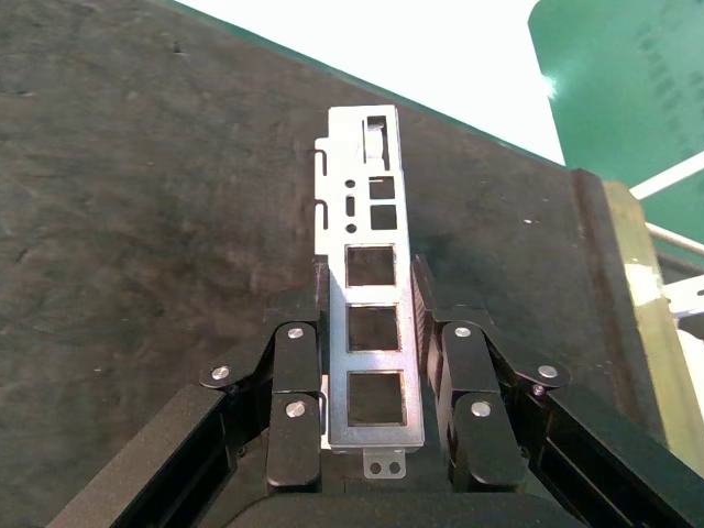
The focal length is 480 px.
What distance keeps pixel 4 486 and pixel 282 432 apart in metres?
0.10

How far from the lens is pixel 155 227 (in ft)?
0.59

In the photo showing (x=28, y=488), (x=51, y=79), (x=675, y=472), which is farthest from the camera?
(x=51, y=79)

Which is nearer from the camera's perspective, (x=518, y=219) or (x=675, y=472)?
(x=675, y=472)

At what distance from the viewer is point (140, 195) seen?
0.18 m

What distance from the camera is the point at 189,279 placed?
0.581 ft

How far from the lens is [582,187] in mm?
332

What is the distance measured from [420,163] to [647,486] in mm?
213

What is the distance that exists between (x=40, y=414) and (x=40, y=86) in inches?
4.82

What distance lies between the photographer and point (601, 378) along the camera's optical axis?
26.2 centimetres

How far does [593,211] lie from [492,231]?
0.10 m

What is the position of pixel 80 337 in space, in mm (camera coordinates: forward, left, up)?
(152, 88, -24)

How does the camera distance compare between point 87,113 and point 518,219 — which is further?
point 518,219

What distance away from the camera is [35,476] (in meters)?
0.13

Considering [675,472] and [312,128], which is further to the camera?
[312,128]

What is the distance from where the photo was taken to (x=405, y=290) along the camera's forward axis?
150 millimetres

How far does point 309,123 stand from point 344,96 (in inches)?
1.37

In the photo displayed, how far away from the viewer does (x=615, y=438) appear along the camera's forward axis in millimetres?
88

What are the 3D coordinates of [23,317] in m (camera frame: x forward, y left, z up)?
(0.146, 0.103, -0.017)

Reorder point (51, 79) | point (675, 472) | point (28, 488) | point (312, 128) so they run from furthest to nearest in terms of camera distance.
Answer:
point (312, 128)
point (51, 79)
point (28, 488)
point (675, 472)

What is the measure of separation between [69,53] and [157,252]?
0.304 ft

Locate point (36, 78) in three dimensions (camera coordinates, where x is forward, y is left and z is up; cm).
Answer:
(17.9, 12.0, 7.1)

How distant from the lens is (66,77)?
18.6 cm
